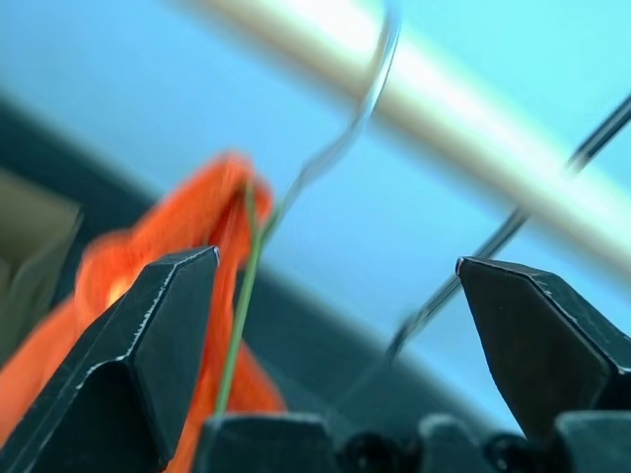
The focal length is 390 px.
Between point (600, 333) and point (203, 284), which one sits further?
point (203, 284)

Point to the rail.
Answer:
(472,100)

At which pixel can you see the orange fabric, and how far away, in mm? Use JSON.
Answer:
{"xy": [212, 222], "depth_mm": 153}

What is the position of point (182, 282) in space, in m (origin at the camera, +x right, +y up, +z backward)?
(-0.026, -0.010, -0.079)

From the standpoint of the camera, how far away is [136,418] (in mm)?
62

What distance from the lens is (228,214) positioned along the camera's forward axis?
152 millimetres

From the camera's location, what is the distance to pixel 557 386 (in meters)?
0.069

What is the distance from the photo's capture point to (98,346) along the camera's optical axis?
2.41 inches

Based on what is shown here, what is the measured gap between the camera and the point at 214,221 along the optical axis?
15.3 centimetres

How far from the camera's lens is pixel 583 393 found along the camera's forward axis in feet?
0.210

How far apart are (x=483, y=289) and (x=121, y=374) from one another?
80 mm

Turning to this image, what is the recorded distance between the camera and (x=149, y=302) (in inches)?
2.72

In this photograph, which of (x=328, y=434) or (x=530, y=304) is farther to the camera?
(x=530, y=304)

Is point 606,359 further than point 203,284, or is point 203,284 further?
point 203,284

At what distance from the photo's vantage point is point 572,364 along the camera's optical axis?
6.6 centimetres

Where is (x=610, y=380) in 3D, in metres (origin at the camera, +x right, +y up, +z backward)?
(0.046, -0.023, -0.061)
